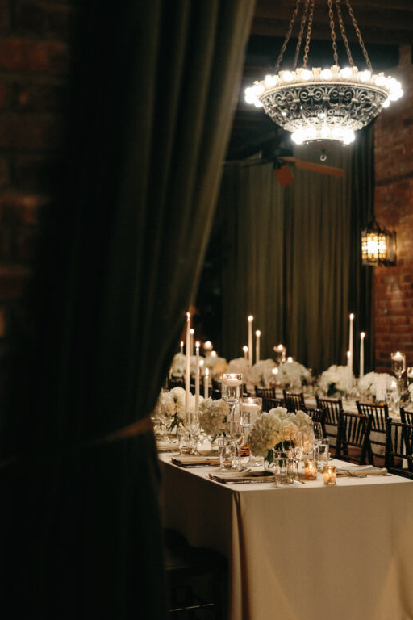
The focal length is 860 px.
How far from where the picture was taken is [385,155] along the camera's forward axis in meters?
9.15

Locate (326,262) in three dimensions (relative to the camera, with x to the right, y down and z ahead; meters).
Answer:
(1.52, -0.60, 10.86)

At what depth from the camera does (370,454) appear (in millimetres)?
5375

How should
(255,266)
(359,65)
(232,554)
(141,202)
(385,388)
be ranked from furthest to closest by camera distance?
(255,266), (359,65), (385,388), (232,554), (141,202)

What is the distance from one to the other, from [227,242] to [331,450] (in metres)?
7.97

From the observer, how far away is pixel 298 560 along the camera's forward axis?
3.24m

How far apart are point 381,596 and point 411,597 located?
4.8 inches

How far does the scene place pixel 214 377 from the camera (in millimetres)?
8955

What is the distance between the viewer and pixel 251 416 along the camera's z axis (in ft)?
14.4

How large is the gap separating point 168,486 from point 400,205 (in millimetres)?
5570

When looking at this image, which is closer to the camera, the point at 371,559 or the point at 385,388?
the point at 371,559

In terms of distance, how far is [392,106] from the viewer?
351 inches

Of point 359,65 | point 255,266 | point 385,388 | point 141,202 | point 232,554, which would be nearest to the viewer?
point 141,202

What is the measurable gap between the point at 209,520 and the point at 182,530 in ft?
1.22

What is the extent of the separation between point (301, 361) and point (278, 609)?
841cm

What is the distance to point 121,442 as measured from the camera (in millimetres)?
1529

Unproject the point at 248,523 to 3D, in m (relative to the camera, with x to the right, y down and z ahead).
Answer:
(0.16, 0.80, 3.22)

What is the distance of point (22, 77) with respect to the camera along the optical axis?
154cm

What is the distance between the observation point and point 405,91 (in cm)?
867

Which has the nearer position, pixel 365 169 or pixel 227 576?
pixel 227 576

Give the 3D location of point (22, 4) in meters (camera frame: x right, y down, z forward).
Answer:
(-0.33, -0.55, 1.54)

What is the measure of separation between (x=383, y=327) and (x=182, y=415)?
15.2 feet

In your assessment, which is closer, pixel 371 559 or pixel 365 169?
pixel 371 559
